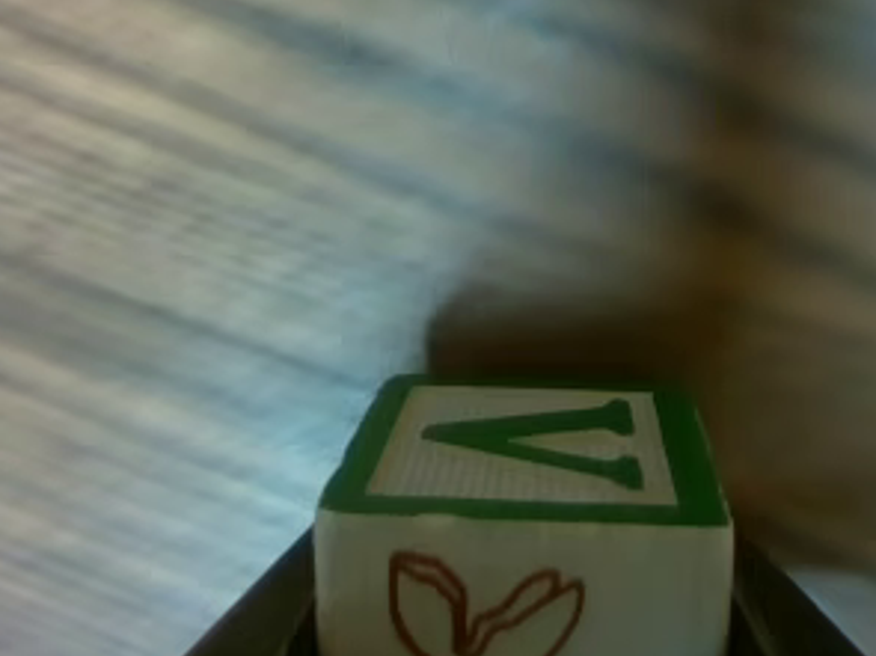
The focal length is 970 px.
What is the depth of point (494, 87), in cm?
9.3
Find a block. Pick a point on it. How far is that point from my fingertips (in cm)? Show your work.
Where the fingertips would meet: pixel (521, 569), depth ≈ 9.5 cm
Block: pixel (521, 526), depth ≈ 7.1 cm
Forward = object depth - fingertip depth = 7.1 - 9.5 = -2.4 cm
Right of the fingertips ≈ 0.0 cm
Down from the fingertips ≈ -1.2 cm
Straight-line distance = sqrt(forward^2 + right^2 + down^2) = sqrt((-2.4)^2 + 0.0^2 + (-1.2)^2) = 2.7 cm
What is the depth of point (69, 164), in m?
0.10
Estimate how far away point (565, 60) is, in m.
0.09
